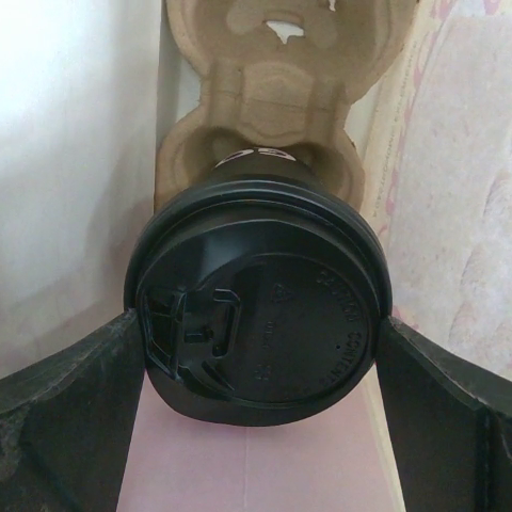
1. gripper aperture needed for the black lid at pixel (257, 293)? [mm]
81 mm.
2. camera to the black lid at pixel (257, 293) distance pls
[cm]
13.4 cm.
